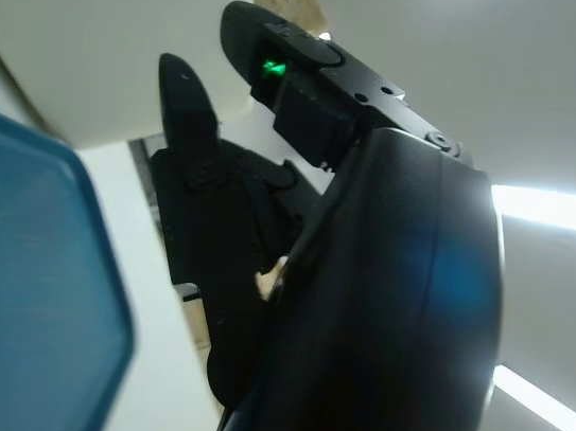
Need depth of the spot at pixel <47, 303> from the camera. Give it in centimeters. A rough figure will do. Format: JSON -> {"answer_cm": 16}
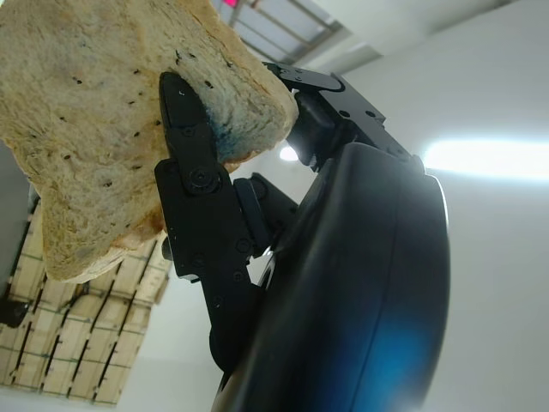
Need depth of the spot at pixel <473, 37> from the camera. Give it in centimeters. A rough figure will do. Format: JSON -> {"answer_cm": 178}
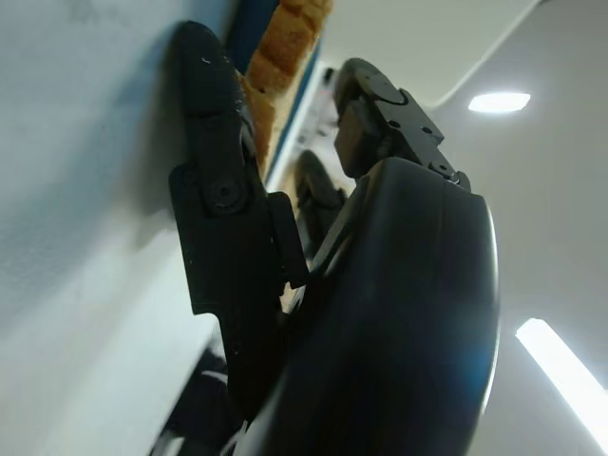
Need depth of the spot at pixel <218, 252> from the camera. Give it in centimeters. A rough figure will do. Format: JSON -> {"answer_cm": 7}
